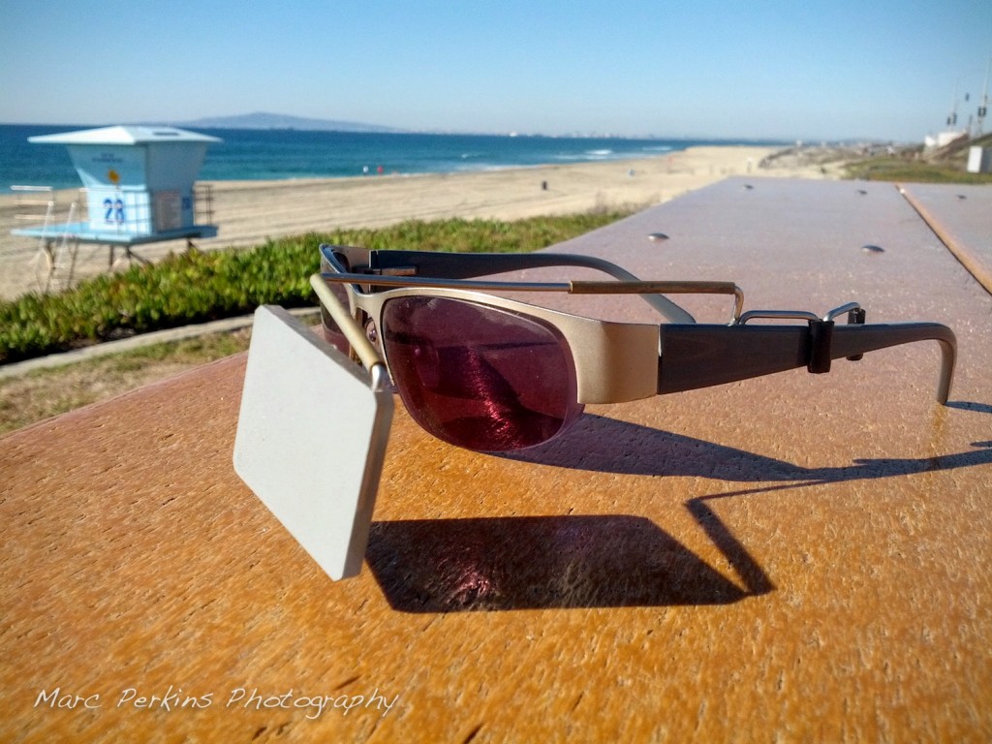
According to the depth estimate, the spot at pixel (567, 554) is 0.275 metres from the camera.
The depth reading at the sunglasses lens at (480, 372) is 0.303 metres.
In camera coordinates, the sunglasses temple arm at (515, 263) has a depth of 0.424 metres.
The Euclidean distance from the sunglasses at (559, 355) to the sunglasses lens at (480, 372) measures 0.024 metres.
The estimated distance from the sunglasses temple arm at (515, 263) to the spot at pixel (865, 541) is 0.176 metres.
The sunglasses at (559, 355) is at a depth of 0.287 metres.
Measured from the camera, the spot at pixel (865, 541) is 0.282 metres away.
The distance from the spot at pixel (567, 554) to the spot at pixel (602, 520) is 0.018 metres.
